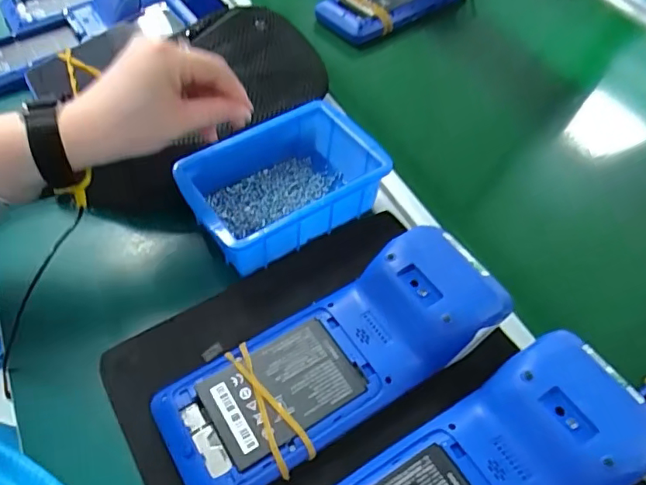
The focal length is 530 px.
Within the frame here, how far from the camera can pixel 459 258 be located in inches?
13.86

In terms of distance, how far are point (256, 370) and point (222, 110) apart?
0.582ft

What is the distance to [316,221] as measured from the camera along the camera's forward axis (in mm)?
395

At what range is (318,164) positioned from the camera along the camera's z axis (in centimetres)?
46.8

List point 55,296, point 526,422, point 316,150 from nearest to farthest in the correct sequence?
point 526,422 → point 55,296 → point 316,150

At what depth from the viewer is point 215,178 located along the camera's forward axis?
42.3 centimetres

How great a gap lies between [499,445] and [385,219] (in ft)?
0.616

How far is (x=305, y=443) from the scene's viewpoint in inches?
12.07

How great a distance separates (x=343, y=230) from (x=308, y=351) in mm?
123

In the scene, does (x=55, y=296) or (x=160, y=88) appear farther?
(x=55, y=296)

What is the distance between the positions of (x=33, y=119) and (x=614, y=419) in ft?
1.218

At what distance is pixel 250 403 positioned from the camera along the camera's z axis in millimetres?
313

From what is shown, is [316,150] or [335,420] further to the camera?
[316,150]

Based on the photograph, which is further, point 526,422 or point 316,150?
point 316,150

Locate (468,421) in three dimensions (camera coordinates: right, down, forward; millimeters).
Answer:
(84, 104, 315)

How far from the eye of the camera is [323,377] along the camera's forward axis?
0.326m

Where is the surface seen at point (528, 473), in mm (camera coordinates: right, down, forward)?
(110, 125, 295)

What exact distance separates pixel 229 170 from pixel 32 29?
313 mm

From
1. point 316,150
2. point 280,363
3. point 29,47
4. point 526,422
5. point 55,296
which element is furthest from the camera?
point 29,47

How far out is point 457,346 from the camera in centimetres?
33.2

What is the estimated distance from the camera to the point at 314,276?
401mm

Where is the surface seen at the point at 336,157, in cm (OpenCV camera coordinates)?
(1.1, -7.4, 46.4)

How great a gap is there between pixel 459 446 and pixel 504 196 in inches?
26.19
